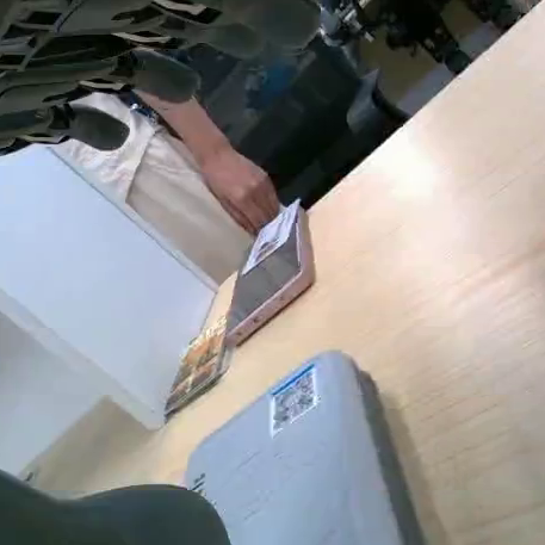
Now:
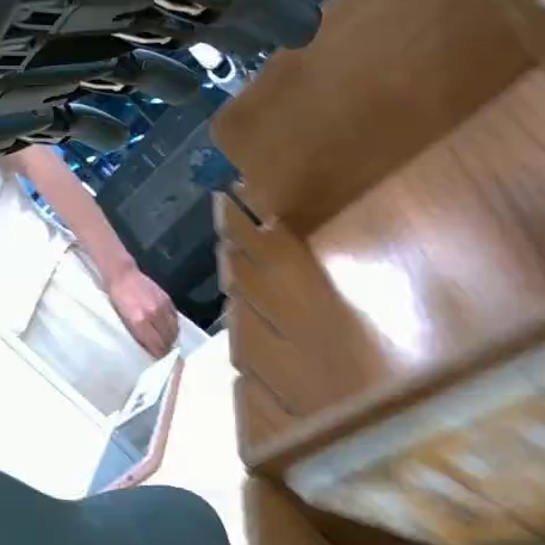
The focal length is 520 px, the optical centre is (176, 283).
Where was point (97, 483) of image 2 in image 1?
[236, 319]
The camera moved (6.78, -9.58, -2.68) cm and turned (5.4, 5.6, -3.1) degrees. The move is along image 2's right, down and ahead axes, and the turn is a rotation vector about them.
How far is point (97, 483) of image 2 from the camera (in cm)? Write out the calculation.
Same point in image 1: (236, 319)
Lens distortion: small
Corrected for the turn = (236, 319) rotated by (-5.4, -5.6, 3.1) degrees = (182, 370)
Shift in y = 370 - 483 = -113 px
Pixels from centre = 370 - 283 = 87 px
Depth = (focal length * move down - pixels from centre * move ahead) / shift = (520 * (-9.58) - 87 * (-2.68)) / (-113) = (-4981.6 - (-233.16)) / (-113) = -4748.44 / (-113) = 42.0 cm
